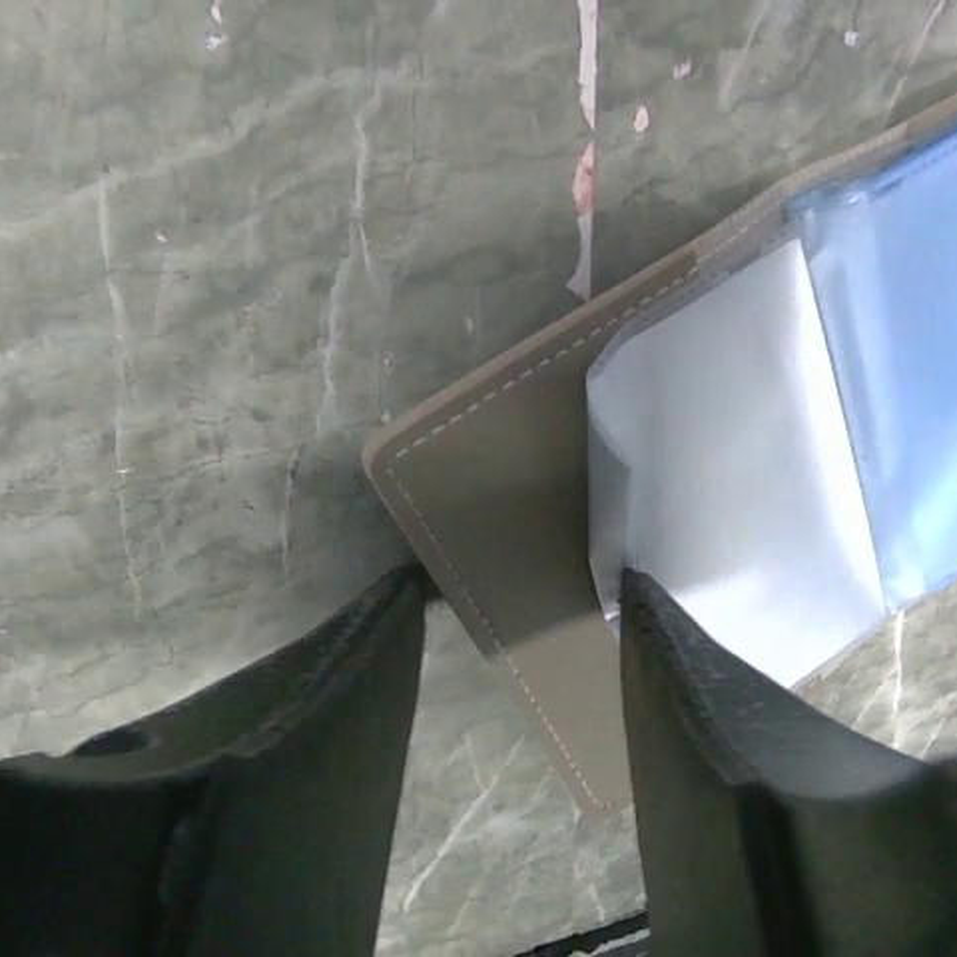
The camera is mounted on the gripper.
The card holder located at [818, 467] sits 6.1 centimetres from the gripper's fingertips.
